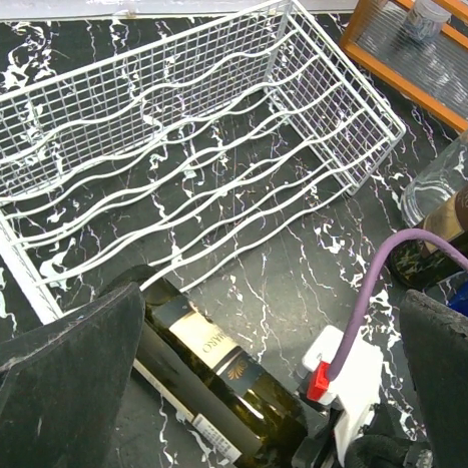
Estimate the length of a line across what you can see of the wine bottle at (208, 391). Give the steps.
True size ≈ 7.0 cm
Endpoints: (186, 416), (245, 352)
Size in pixels = √((245 - 186)² + (416 - 352)²) = 87 px
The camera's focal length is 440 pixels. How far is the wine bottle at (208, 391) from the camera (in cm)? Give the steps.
Depth = focal length × true size / size in pixels = 440 × 7.0 / 87 = 35.4 cm
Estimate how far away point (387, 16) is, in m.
0.719
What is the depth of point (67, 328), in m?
0.100
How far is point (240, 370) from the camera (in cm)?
35.7
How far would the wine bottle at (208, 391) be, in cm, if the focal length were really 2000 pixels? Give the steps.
Depth = focal length × true size / size in pixels = 2000 × 7.0 / 87 = 160.9 cm
